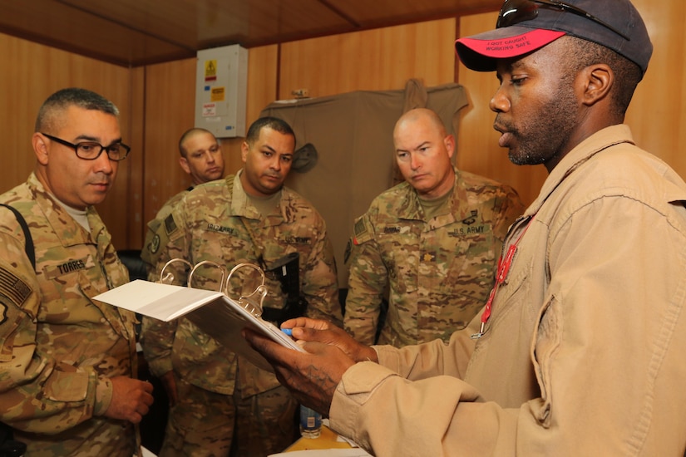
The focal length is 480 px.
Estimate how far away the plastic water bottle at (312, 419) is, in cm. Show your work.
Edge pixels: (309, 408), (309, 438)
Actual span ~ 10.4 cm
Apparent span = 438 - 408 = 30 px
Distance from the camera = focal length * actual span / apparent span = 480 * 10.4 / 30 = 166.4 cm
